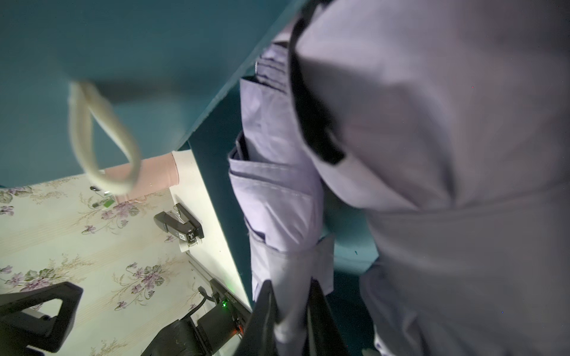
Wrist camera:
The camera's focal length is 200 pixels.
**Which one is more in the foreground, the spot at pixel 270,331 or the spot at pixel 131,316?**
The spot at pixel 270,331.

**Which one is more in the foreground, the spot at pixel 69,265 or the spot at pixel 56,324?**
The spot at pixel 56,324.

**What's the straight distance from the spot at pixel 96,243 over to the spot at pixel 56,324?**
43.5 cm.

